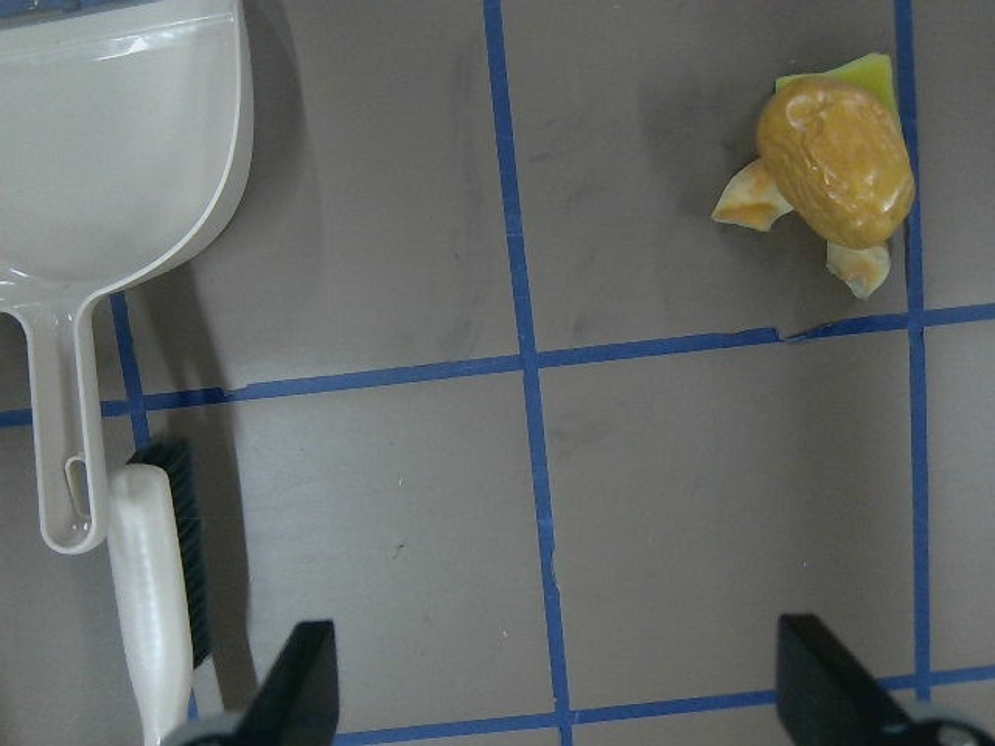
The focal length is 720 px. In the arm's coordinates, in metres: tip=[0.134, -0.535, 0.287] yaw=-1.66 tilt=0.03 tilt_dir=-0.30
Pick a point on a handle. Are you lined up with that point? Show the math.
Handle: pixel (70, 465)
Spot straight below the gripper: (521, 436)
Error right in the picture: about -0.231 m
Error up in the picture: about 0.001 m
Picture right, in the arm's axes = (cos(yaw), sin(yaw)) = (cos(-1.66), sin(-1.66)) = (-0.089, -0.996)
Picture up, in the arm's axes = (-sin(yaw), cos(yaw)) = (0.996, -0.089)
Move = error right * picture right + error up * picture up = -0.231 * (-0.089, -0.996) + 0.001 * (0.996, -0.089) = (0.022, 0.230) m
New position = tip + move = (0.134, -0.535) + (0.022, 0.230) = (0.156, -0.305) m
Length of the move = sqrt(0.022^2 + 0.230^2) = 0.231 m
Lined up (within 0.02 m)? 0.231 >= 0.02, so no
